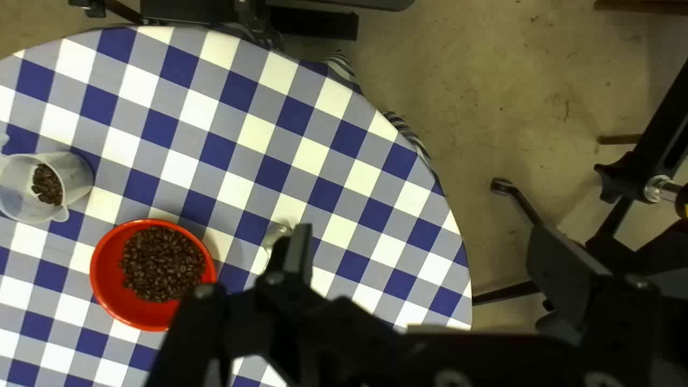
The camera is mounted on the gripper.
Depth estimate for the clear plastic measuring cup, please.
About 19.1 inches.
